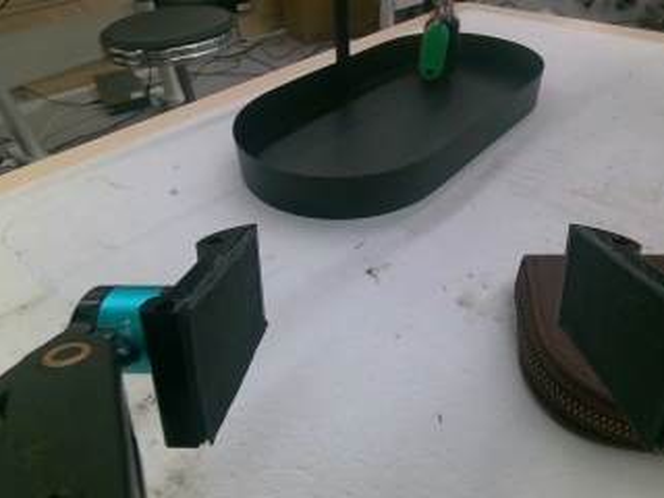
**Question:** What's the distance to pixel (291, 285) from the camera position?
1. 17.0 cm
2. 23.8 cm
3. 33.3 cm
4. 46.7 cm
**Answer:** 2. 23.8 cm

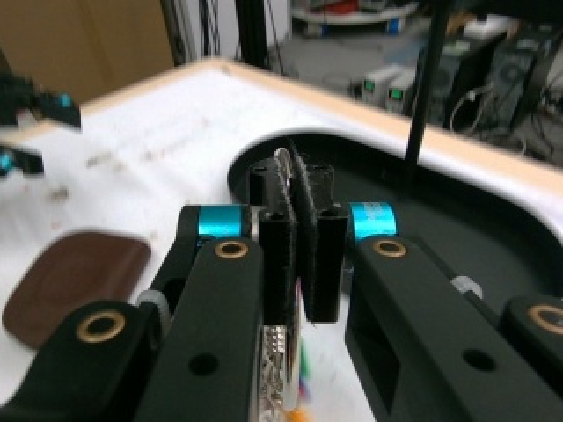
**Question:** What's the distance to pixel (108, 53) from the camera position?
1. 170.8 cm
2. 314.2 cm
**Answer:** 1. 170.8 cm

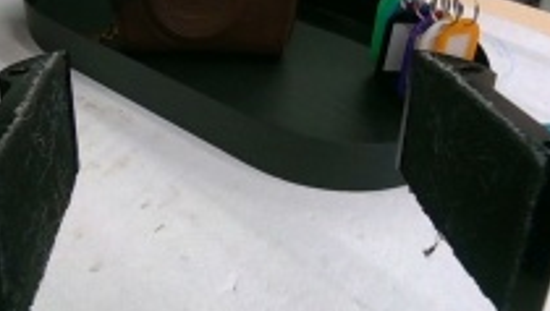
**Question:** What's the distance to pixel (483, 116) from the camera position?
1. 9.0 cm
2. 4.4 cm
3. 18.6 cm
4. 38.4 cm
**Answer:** 1. 9.0 cm

